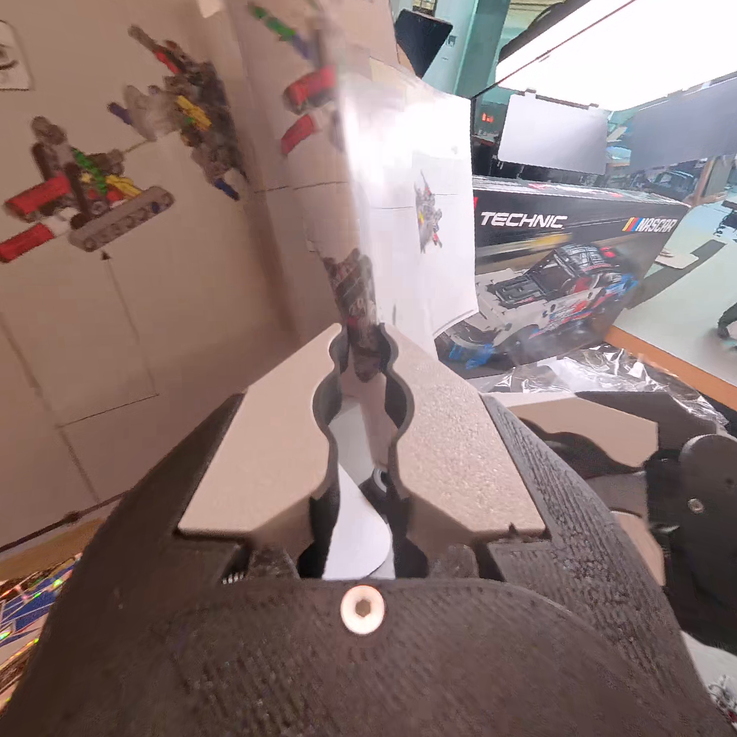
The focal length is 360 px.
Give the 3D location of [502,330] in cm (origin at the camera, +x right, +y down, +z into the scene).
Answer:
(18.5, -5.4, 50.4)

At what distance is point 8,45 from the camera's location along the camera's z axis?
102 millimetres

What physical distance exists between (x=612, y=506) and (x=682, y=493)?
0.029 meters

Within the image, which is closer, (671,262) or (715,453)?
(715,453)

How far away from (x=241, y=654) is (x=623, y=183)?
675 millimetres

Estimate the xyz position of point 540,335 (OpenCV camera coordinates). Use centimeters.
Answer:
(25.5, -5.1, 54.1)

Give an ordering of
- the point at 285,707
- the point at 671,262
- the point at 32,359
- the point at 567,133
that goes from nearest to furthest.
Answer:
the point at 285,707 → the point at 32,359 → the point at 567,133 → the point at 671,262

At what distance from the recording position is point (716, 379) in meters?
0.544

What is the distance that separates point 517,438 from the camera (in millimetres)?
83

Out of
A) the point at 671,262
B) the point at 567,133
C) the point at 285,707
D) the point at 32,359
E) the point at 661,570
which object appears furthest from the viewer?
the point at 671,262

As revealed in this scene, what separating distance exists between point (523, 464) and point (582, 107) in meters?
0.573

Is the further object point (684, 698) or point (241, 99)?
point (241, 99)

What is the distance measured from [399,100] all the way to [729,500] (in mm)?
261

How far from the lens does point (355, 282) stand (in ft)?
0.431

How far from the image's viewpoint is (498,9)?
4.222 metres

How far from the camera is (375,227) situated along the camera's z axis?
0.158 meters

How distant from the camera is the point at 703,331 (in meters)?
0.670

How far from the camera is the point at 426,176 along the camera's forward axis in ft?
0.804

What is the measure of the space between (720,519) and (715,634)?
4.5 centimetres

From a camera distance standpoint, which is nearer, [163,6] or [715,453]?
[163,6]

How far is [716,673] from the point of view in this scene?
0.997 feet

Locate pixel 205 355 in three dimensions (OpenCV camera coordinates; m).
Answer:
(-0.070, -0.006, 0.155)

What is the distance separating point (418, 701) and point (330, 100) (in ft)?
0.470
